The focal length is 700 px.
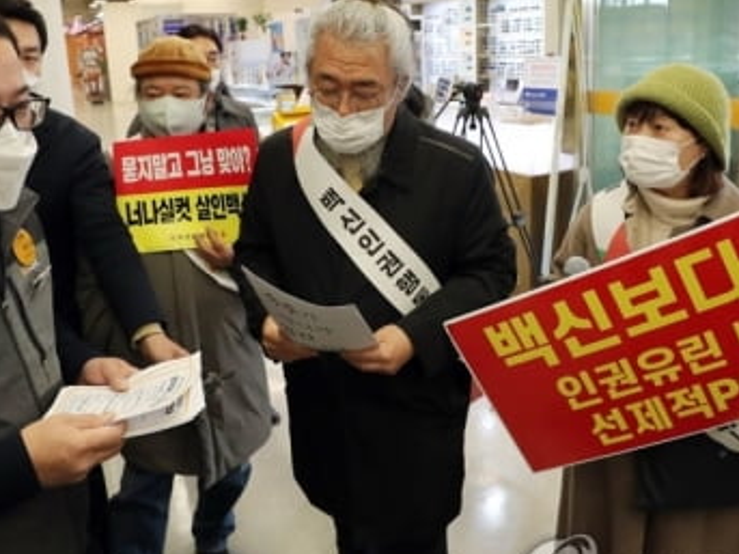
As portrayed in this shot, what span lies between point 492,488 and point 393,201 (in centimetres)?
172

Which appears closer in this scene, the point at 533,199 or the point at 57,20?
the point at 57,20

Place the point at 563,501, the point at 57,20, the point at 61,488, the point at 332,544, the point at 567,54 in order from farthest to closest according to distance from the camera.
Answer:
the point at 567,54 > the point at 57,20 > the point at 332,544 > the point at 563,501 > the point at 61,488

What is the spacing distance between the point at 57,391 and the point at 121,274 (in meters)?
0.56

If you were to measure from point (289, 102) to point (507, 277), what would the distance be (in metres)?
4.89

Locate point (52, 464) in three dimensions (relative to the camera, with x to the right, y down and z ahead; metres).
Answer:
(-0.41, 0.24, 0.91)

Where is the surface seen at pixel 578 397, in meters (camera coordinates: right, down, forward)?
(0.40, 0.23, 1.36)

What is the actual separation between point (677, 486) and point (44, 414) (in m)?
1.20

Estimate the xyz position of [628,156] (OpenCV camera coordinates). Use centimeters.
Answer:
(55, -26, 149)

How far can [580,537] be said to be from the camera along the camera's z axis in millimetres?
1680

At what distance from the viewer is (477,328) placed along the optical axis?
4.26ft

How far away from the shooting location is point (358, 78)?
1306mm

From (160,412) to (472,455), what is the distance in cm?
216

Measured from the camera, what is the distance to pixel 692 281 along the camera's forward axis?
121 cm

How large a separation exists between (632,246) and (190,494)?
1994mm

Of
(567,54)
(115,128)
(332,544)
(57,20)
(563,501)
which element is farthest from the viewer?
(115,128)

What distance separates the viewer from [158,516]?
2096 mm

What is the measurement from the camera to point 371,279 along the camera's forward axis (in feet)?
4.45

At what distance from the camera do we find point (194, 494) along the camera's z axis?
2737 mm

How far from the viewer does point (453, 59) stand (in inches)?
495

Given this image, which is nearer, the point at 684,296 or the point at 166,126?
the point at 684,296

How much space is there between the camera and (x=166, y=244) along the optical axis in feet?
6.18

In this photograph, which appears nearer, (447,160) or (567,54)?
(447,160)
